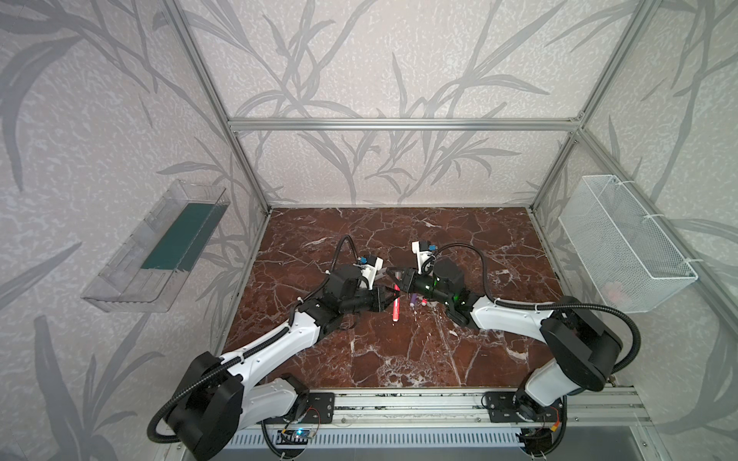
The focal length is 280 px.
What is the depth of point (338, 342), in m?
0.87
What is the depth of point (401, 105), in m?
0.94
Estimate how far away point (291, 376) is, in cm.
68.7
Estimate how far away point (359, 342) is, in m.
0.87
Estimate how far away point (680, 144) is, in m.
0.67
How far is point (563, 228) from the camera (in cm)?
90.6
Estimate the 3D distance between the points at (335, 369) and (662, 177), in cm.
100.2
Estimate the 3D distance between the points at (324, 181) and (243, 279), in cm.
49.0
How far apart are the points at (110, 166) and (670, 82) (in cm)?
128.0
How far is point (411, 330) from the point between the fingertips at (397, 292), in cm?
17.5
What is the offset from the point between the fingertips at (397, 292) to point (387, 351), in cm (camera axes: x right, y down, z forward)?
-2.8, 18.9, 5.4
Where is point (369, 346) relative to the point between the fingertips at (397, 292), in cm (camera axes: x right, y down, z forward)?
-8.2, 17.8, 6.5
